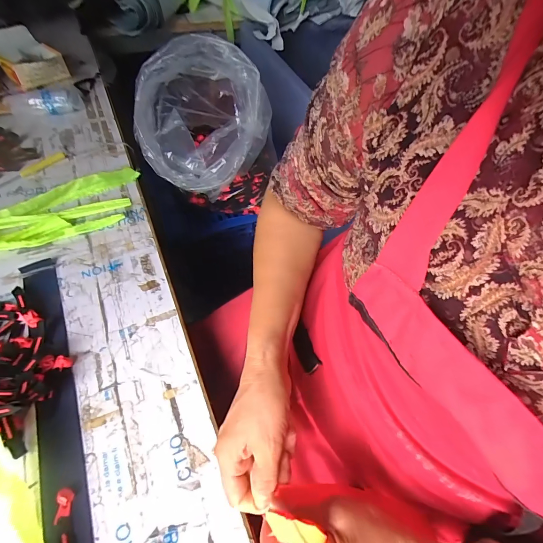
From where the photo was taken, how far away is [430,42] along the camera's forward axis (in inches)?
6.19

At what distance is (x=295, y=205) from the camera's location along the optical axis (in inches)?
13.66

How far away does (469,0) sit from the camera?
144 mm

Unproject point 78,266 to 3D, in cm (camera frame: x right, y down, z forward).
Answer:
(-26.3, -0.7, 42.2)

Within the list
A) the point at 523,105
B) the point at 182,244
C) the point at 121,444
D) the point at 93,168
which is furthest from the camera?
the point at 182,244

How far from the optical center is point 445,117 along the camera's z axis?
0.542 ft

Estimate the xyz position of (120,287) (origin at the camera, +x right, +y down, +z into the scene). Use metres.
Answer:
(-0.200, 0.021, 0.410)

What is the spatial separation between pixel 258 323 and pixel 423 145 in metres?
0.205

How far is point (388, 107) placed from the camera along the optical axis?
0.606ft

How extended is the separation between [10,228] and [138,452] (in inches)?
13.89

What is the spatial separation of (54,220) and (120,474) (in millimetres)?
346

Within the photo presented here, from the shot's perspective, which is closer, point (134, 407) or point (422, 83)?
point (422, 83)

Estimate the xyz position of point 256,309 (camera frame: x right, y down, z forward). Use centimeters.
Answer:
(-1.5, 3.9, 31.7)

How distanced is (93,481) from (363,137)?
1.255ft

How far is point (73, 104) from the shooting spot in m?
0.585

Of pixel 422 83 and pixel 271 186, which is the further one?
pixel 271 186

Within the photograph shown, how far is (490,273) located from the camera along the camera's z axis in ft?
0.591

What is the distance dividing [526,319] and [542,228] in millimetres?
53

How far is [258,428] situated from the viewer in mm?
258

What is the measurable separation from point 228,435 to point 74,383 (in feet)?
0.650

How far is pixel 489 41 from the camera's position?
5.81 inches

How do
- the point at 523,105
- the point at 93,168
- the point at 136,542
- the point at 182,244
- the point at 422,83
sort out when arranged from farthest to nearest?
the point at 182,244 > the point at 93,168 > the point at 136,542 > the point at 422,83 > the point at 523,105

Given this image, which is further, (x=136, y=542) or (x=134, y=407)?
(x=134, y=407)
